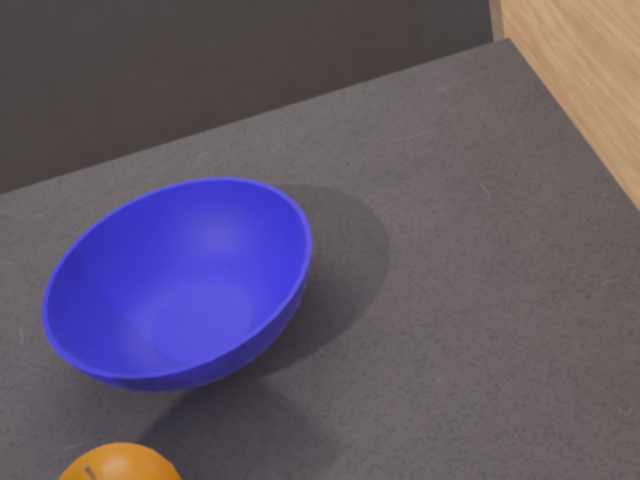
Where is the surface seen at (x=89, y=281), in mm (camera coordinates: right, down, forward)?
(-147, 26, 589)

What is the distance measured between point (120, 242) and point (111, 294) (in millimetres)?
35

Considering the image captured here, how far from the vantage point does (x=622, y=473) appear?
44.2 centimetres

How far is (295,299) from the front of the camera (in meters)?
0.51

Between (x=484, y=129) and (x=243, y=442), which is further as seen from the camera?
(x=484, y=129)

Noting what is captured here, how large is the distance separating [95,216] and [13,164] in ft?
0.71

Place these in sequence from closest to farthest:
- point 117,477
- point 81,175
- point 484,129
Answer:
point 117,477, point 484,129, point 81,175

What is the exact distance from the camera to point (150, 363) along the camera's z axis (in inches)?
22.09

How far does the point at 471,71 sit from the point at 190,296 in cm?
29.0

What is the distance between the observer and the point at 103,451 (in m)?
0.45

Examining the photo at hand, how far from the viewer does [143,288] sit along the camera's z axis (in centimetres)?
60.5

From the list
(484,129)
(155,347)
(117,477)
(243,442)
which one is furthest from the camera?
(484,129)

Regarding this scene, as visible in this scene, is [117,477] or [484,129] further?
[484,129]

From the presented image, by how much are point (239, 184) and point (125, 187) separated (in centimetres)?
15.3

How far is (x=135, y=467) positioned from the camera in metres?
0.44

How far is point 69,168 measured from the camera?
2.892 feet

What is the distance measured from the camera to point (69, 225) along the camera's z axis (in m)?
0.69

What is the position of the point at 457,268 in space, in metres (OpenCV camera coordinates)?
(0.084, 0.018, 0.568)

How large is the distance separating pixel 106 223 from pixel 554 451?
313mm

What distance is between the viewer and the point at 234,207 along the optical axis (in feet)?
1.99

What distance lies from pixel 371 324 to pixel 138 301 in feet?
0.52

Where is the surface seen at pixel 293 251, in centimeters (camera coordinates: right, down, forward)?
(-1.6, 0.7, 57.1)

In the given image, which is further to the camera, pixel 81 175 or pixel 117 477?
pixel 81 175
